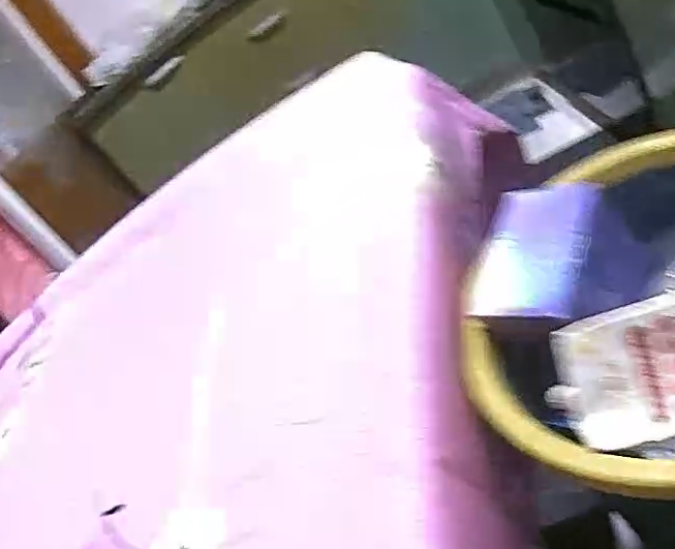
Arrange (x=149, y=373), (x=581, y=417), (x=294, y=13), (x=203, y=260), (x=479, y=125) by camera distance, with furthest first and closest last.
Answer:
(x=294, y=13), (x=479, y=125), (x=203, y=260), (x=149, y=373), (x=581, y=417)

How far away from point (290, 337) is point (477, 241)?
0.506 feet

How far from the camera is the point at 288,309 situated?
0.352 metres

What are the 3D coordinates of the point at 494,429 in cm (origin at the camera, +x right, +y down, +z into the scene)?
(7.0, 7.0, 27.5)

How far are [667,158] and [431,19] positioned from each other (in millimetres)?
1708

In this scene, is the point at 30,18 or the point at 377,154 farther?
the point at 30,18

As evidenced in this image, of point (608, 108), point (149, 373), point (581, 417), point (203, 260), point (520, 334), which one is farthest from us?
point (608, 108)

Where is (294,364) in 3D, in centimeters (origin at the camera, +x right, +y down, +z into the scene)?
(-2.2, 4.3, 31.3)

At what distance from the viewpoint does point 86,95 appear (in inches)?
81.44

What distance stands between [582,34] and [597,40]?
76 millimetres

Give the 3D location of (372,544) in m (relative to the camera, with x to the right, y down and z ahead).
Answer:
(0.010, 0.093, 0.209)

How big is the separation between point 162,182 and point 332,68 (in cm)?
65.3

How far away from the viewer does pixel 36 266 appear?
153.4 cm

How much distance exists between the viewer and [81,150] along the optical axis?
1.928 metres

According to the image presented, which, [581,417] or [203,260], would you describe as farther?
[203,260]

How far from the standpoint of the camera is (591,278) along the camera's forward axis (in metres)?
0.287

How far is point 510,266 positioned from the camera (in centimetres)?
30.7

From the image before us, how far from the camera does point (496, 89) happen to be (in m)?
2.047

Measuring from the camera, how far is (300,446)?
0.268m

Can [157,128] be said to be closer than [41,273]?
No

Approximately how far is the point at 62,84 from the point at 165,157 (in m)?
0.516

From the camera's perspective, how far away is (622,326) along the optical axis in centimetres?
22.9

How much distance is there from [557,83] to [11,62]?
170.7 cm
